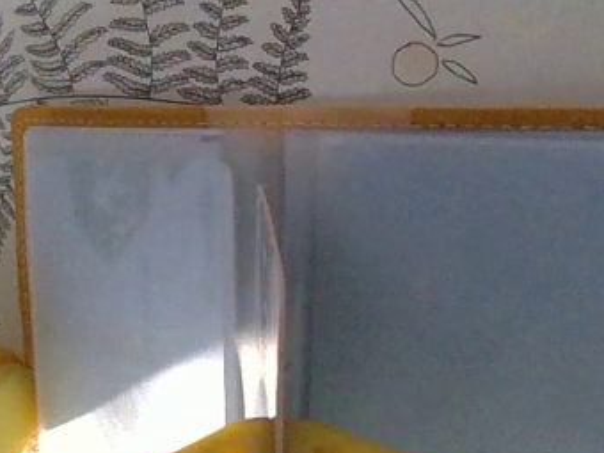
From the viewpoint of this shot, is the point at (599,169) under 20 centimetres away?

yep

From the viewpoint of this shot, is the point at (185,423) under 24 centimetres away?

yep

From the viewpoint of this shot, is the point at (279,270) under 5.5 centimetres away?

nope

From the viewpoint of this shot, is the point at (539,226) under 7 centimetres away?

nope

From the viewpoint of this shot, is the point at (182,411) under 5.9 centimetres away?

nope

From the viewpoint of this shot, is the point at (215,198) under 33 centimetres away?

yep

